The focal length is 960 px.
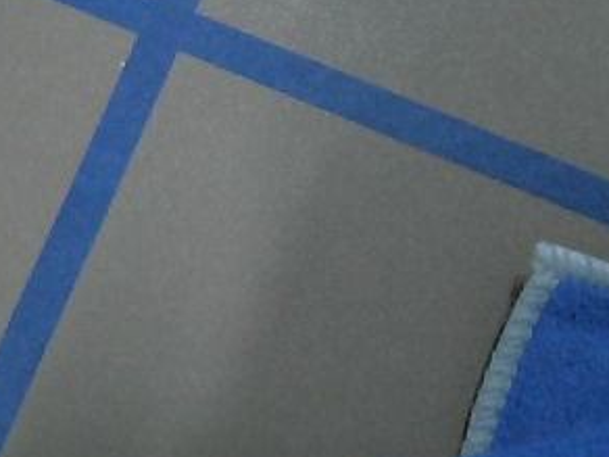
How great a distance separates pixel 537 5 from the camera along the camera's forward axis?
237mm

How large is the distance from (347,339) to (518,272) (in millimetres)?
42

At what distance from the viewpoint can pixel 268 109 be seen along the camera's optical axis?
22.4 cm

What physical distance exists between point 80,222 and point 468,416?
0.10m

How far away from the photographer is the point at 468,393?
21.8 centimetres

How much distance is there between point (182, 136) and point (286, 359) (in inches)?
2.20

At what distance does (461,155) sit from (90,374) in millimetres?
98

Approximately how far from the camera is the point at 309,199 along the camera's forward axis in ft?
0.73

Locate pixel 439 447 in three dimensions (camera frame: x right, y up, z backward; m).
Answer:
(0.030, -0.049, -0.215)

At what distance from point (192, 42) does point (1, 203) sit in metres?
0.06

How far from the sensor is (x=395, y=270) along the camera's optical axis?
0.725ft

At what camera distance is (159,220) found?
21.6 centimetres

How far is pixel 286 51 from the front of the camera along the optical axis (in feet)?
0.74

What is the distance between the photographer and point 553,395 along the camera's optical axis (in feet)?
0.71

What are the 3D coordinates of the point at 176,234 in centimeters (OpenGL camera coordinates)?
(-2.9, -0.1, -21.6)

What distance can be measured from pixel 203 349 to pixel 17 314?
42mm

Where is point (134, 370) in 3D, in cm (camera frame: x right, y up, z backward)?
(-3.7, -3.1, -20.9)

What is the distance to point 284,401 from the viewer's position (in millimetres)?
212
